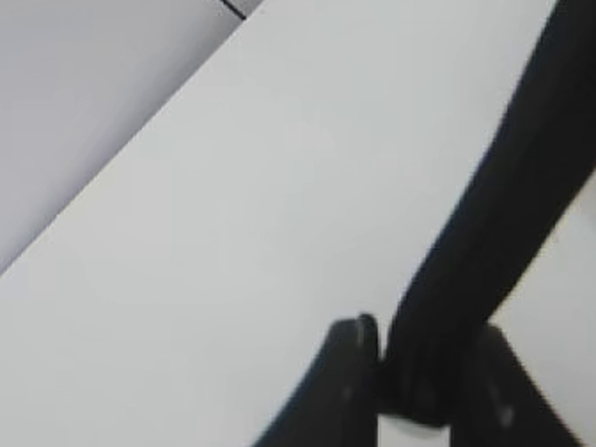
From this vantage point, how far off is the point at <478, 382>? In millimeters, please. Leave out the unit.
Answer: 99
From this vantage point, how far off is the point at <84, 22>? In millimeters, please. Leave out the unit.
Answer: 441
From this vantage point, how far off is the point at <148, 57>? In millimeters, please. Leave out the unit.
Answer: 472
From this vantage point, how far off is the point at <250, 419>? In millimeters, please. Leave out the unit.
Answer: 372
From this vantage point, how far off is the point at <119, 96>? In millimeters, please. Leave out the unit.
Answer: 476
